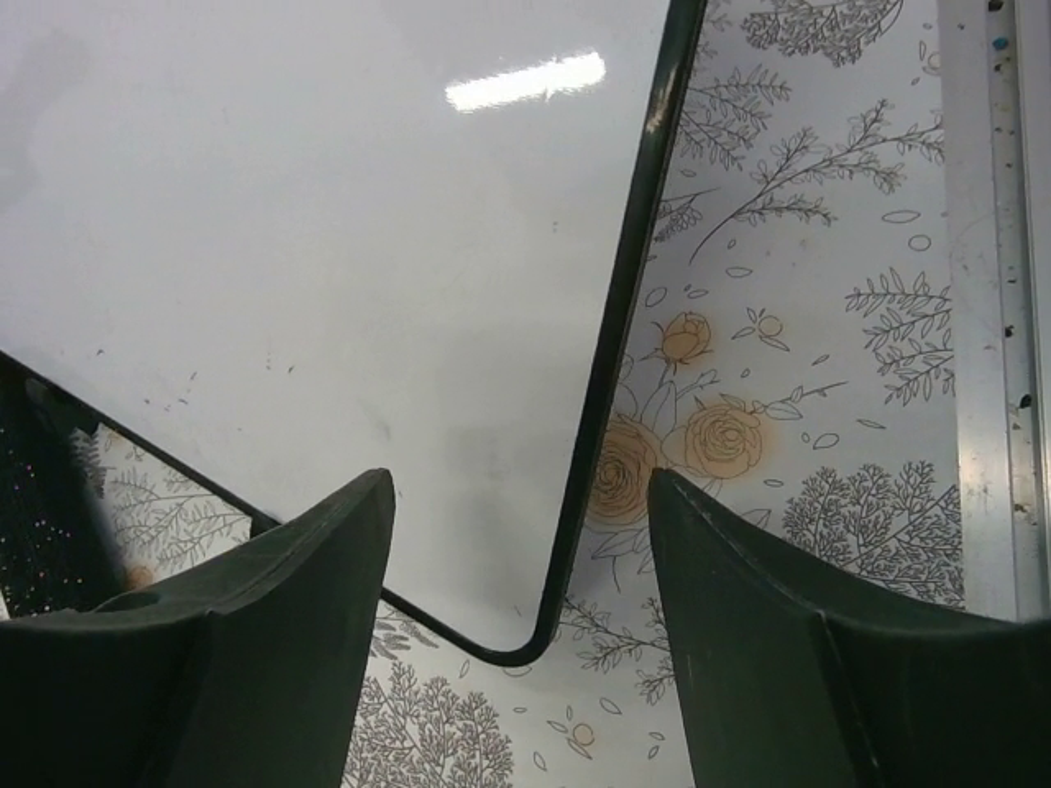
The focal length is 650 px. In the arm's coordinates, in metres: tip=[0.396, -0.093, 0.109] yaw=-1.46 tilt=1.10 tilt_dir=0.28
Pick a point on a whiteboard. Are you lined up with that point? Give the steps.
Whiteboard: at (312, 230)
Spot straight below the gripper: (544, 489)
Gap right in the picture: about -0.060 m
Gap up in the picture: about 0.070 m
Picture right, in the arm's axes = (cos(yaw), sin(yaw)) = (cos(-1.46), sin(-1.46)) = (0.111, -0.994)
Picture up, in the arm's axes = (-sin(yaw), cos(yaw)) = (0.994, 0.111)
Move = gap right * picture right + gap up * picture up = -0.060 * (0.111, -0.994) + 0.070 * (0.994, 0.111) = (0.063, 0.067) m
Target = tip + move = (0.396, -0.093) + (0.063, 0.067) = (0.459, -0.026) m
Length of the move = sqrt(0.063^2 + 0.067^2) = 0.092 m
Lined up (within 0.02 m)? 0.092 >= 0.02, so no
